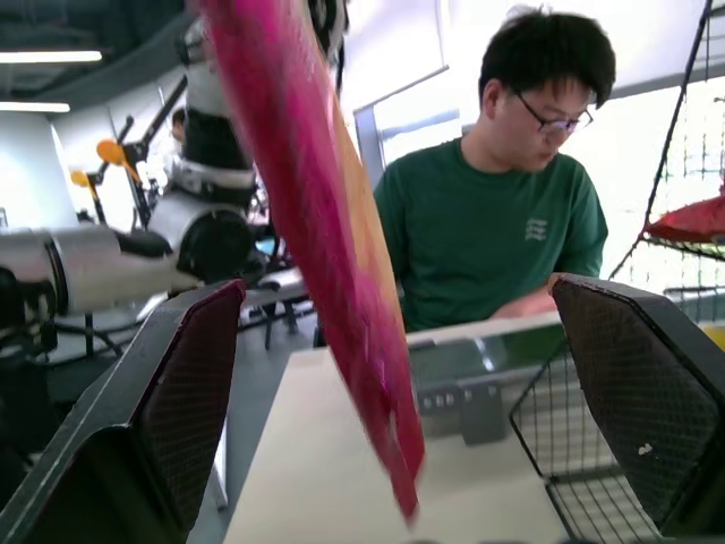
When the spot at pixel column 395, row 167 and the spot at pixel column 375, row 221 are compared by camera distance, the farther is the spot at pixel column 395, row 167.
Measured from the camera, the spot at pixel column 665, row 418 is 6.7 centimetres away.
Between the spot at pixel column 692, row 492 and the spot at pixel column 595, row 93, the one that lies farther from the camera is the spot at pixel column 595, row 93.
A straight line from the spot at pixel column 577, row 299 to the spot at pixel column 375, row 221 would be 7.2 centimetres long.
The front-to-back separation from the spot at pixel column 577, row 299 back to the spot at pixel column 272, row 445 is 43.9 centimetres.
